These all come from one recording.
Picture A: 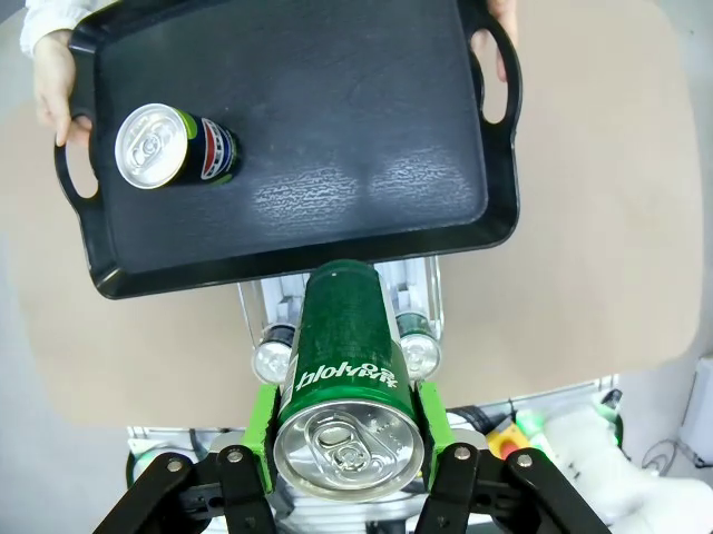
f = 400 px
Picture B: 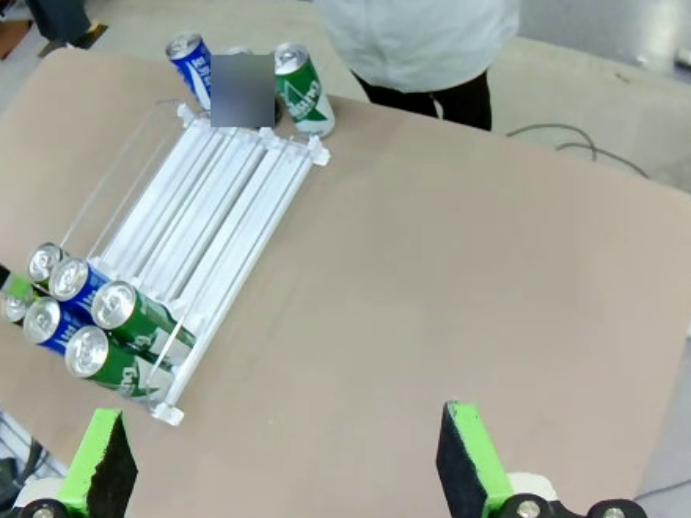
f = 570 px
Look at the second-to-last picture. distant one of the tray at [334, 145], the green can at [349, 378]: The tray
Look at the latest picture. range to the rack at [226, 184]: 72.6 cm
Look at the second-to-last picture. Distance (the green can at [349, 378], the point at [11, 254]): 74.9 cm
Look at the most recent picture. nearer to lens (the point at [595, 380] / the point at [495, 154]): The point at [595, 380]
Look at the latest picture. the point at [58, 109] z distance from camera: 91.4 cm
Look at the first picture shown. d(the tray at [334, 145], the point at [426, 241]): 11.0 cm
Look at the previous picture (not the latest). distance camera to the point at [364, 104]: 31.4 cm
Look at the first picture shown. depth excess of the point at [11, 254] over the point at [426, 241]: 20.7 cm
